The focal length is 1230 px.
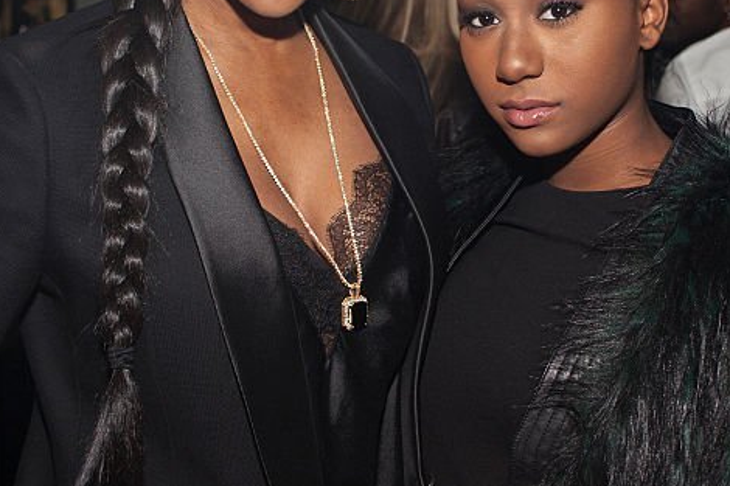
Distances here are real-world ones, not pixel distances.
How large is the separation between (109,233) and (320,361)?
266 mm

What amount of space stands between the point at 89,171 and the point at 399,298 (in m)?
0.40

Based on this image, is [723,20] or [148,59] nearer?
[148,59]

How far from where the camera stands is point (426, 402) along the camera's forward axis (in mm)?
1463

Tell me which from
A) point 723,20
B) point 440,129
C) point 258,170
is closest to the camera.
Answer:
point 258,170

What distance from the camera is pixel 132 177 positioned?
1175 millimetres

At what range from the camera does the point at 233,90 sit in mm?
1380

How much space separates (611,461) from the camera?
124 cm

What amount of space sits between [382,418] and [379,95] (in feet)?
1.31

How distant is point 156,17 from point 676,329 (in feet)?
2.05

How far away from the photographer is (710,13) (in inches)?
139

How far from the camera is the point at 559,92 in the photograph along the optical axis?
1.42 m

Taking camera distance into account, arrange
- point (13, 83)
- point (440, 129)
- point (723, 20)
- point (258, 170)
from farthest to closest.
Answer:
1. point (723, 20)
2. point (440, 129)
3. point (258, 170)
4. point (13, 83)

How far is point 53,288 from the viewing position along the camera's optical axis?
3.91 ft

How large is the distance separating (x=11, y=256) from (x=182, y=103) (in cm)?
25

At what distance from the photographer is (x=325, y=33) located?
1.51 meters

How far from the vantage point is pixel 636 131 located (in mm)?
1503

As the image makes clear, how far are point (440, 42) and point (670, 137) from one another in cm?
88

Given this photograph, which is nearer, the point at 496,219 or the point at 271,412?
the point at 271,412

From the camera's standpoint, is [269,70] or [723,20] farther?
[723,20]

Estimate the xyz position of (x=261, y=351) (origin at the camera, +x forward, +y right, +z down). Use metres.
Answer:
(1.20, -0.10, 0.11)

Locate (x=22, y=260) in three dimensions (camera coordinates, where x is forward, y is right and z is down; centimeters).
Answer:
(113, -32, 2)

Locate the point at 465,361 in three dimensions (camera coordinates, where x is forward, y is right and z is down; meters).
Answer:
(1.43, 0.12, 0.14)
